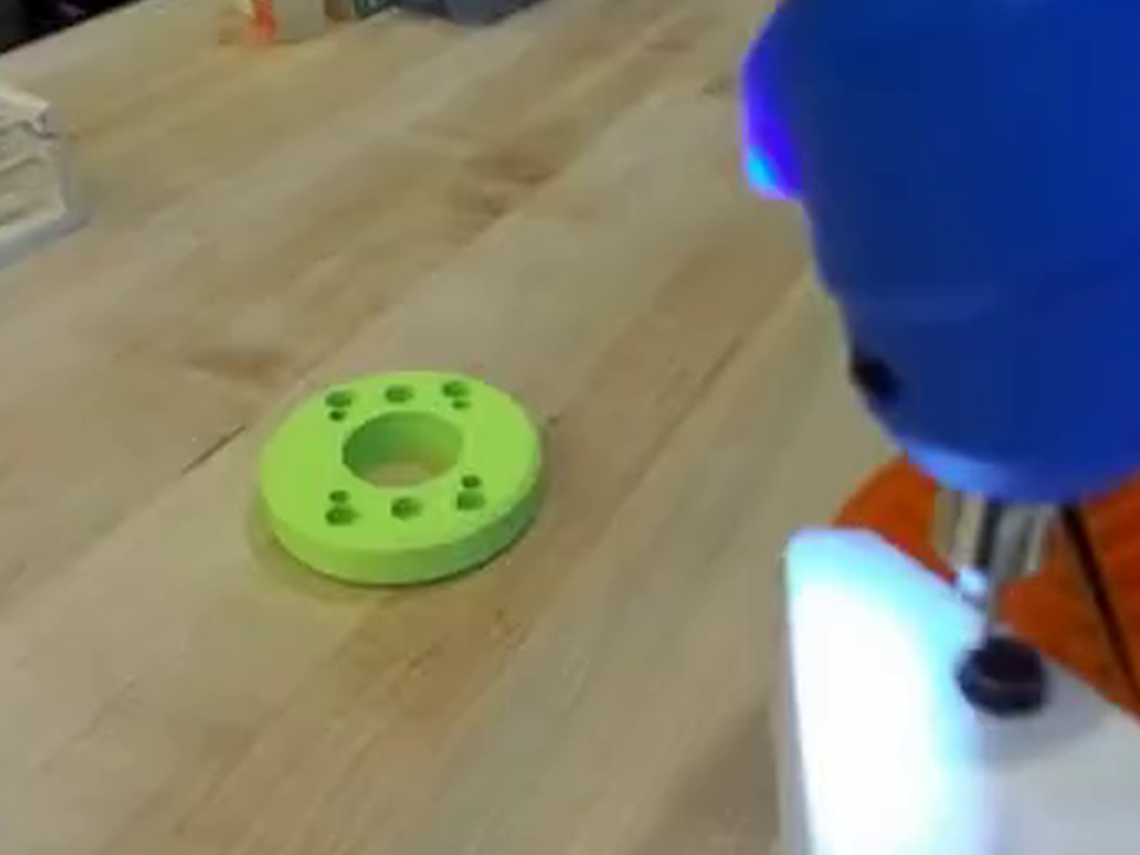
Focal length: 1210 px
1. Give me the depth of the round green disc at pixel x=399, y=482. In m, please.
It's about 0.401 m away.
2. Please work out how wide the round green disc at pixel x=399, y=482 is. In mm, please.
Close to 86 mm.
